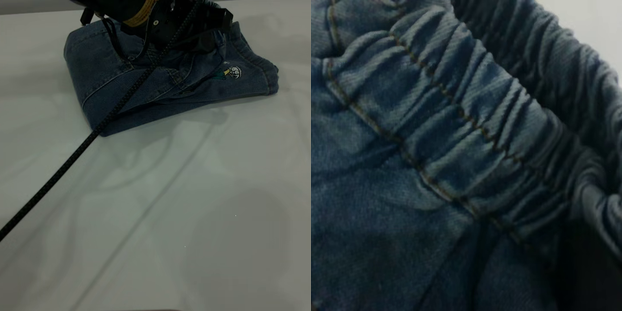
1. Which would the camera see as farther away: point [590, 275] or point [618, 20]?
point [618, 20]
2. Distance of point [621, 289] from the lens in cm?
about 9cm
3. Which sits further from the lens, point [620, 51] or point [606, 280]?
point [620, 51]
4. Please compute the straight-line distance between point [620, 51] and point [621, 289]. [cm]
about 19cm
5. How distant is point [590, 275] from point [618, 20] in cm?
about 20cm
